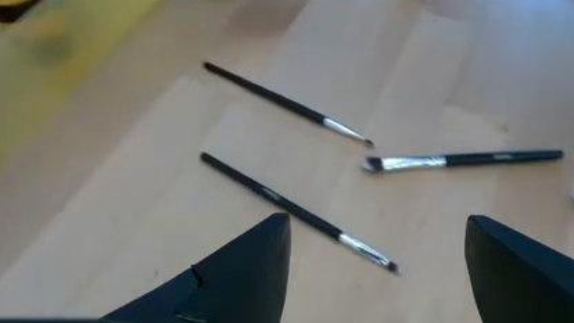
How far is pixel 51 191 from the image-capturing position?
286 millimetres

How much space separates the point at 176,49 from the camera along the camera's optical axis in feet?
1.165

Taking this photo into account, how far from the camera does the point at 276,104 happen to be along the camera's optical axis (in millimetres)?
320

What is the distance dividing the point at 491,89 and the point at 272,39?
17.4cm

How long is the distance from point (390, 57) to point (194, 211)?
7.40 inches

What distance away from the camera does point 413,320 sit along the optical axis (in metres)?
0.231

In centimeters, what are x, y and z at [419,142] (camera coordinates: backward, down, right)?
(-29.7, -1.3, 9.0)

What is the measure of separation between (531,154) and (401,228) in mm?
106

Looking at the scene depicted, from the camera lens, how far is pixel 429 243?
255 millimetres

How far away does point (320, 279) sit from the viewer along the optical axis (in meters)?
0.246

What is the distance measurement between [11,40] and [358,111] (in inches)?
8.38

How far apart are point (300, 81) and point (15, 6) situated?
183mm

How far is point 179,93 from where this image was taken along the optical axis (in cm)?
32.8

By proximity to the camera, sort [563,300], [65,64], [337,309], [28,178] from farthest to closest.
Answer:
1. [65,64]
2. [28,178]
3. [337,309]
4. [563,300]

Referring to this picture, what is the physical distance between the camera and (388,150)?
0.294 meters

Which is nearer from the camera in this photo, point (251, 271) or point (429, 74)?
point (251, 271)

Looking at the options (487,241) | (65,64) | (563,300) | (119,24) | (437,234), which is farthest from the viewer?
(119,24)

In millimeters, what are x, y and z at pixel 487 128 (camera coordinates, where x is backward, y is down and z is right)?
(-301, -23, 140)

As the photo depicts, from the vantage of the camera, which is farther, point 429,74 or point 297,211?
point 429,74

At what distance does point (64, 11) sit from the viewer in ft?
0.980

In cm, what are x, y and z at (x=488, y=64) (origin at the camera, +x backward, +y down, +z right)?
(-33.7, -7.6, 15.9)

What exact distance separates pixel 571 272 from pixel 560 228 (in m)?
0.222

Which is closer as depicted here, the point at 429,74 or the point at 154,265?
the point at 154,265
